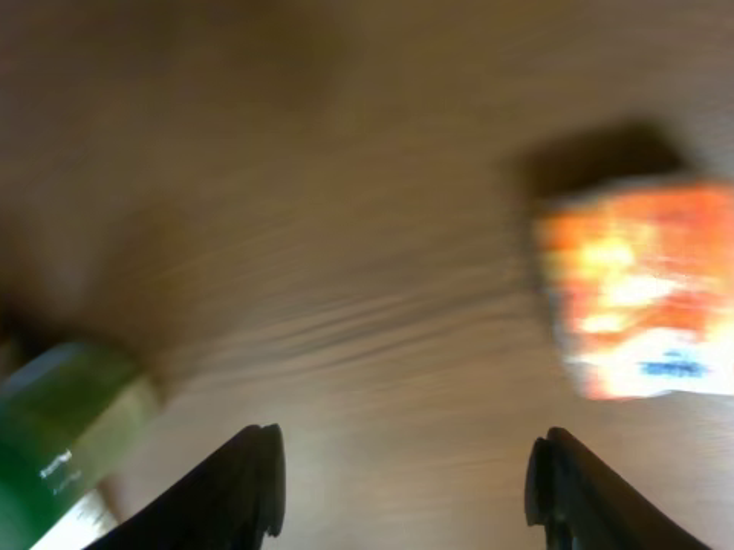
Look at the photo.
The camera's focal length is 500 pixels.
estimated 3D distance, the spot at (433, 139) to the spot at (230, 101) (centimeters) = 7.9
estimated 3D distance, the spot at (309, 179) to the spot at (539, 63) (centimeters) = 9.3
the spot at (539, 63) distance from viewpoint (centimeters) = 15.5
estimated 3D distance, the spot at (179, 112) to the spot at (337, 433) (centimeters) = 16.6
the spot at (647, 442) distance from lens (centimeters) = 20.5
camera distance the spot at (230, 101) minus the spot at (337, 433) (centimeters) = -6.3
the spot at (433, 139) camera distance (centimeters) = 17.5
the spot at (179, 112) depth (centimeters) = 19.9
